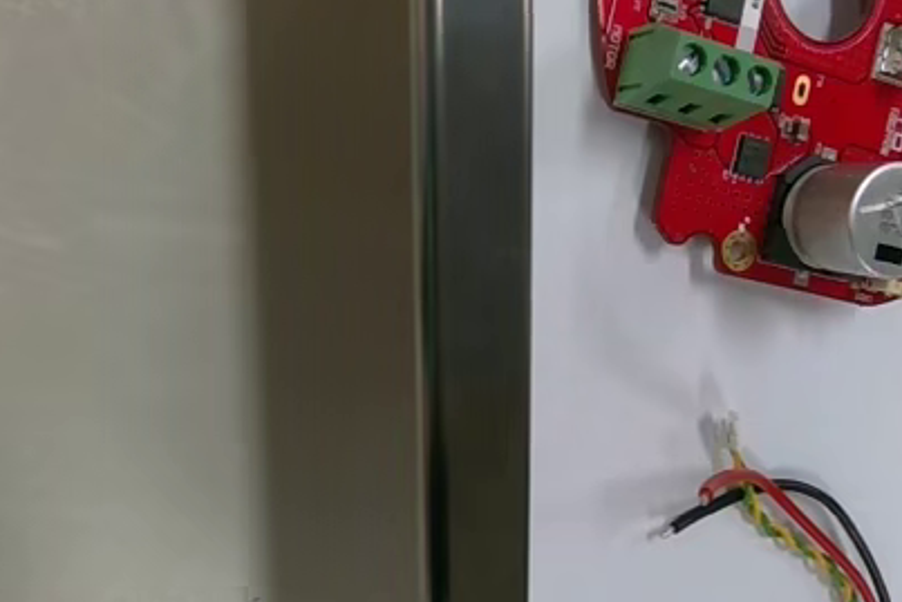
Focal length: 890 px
### What is the maximum extent of the green connector near <656, 72>? Give it in centimeters. Tell me briefly.
Looks like 2cm.

### How far is the green connector near <656, 72> from me, looking through this camera? Give it in centimeters. Tell me briefly.
It's about 13cm away.

